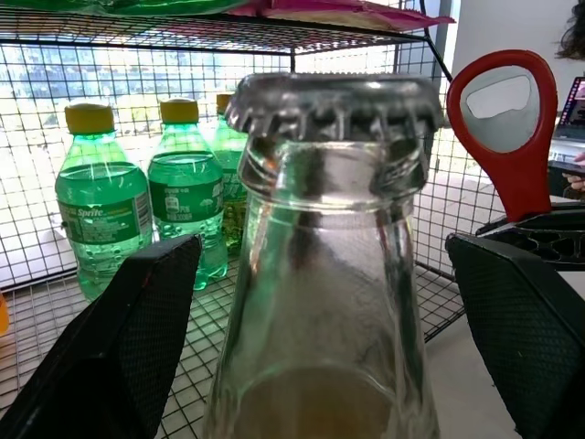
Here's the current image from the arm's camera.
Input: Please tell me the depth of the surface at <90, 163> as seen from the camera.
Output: ~24.3cm
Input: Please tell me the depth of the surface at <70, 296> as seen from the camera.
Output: ~30.9cm
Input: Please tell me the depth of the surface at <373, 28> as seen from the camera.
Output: ~27.0cm
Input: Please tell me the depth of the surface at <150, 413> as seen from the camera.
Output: ~6.8cm
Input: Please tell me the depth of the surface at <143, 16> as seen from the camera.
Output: ~17.8cm
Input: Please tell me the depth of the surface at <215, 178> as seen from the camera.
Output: ~29.4cm
